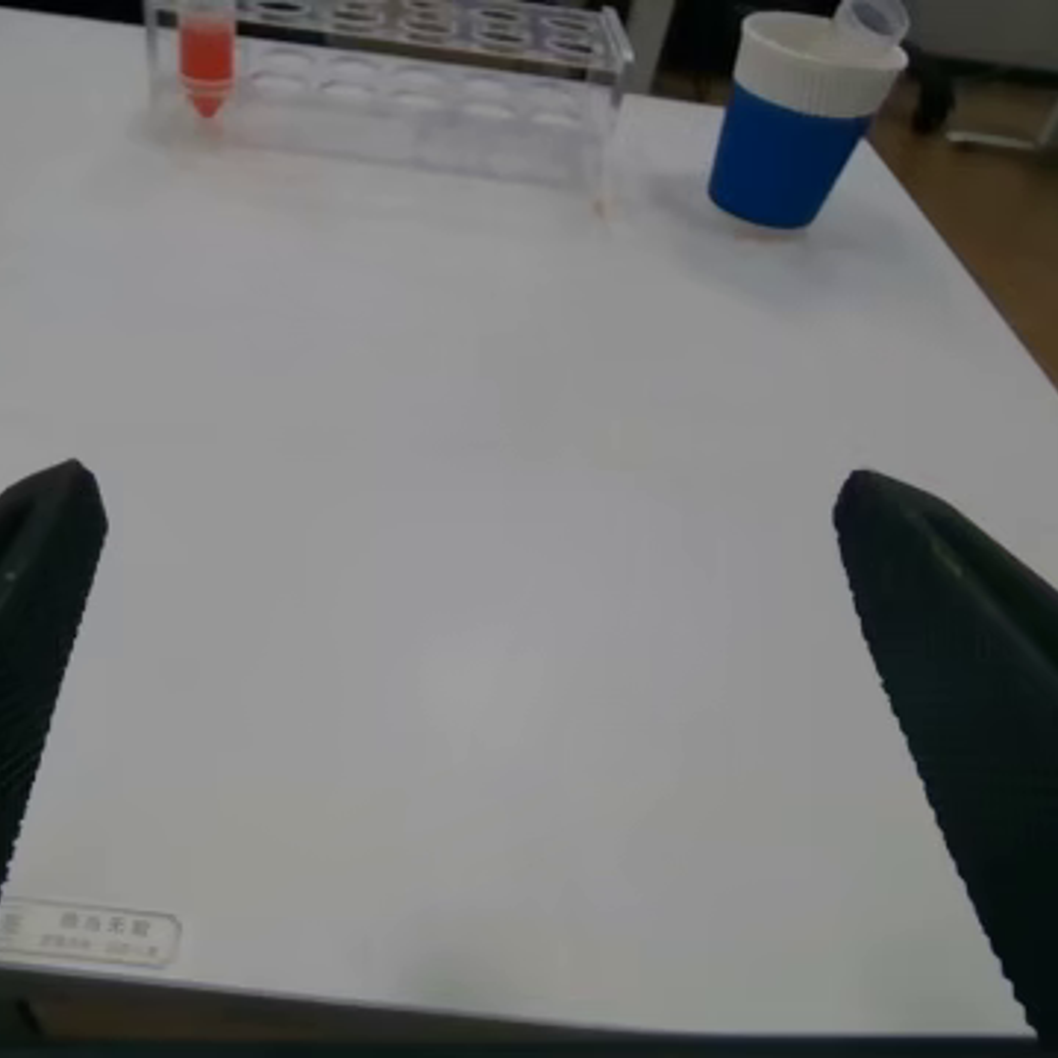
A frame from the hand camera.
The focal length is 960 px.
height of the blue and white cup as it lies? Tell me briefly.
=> It's 91 mm tall.
